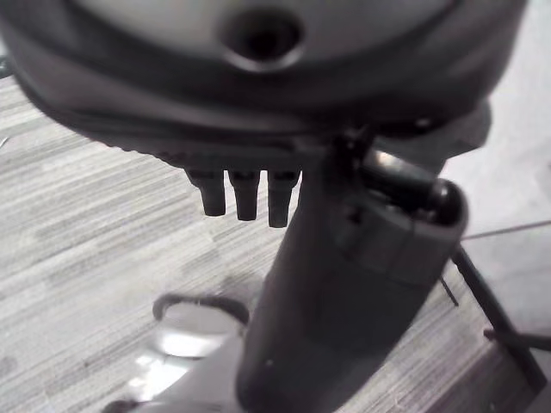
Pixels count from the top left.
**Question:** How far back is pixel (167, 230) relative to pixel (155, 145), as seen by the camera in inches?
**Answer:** 20.7

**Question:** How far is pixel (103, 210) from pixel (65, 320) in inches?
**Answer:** 9.3

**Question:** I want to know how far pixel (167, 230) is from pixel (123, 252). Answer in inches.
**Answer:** 4.0

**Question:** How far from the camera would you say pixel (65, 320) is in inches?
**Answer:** 20.7

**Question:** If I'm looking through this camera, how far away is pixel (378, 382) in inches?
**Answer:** 24.6

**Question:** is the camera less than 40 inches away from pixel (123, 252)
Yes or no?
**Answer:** yes

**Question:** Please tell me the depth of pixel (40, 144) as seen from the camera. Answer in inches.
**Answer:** 22.6

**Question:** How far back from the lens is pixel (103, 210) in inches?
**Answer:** 22.6

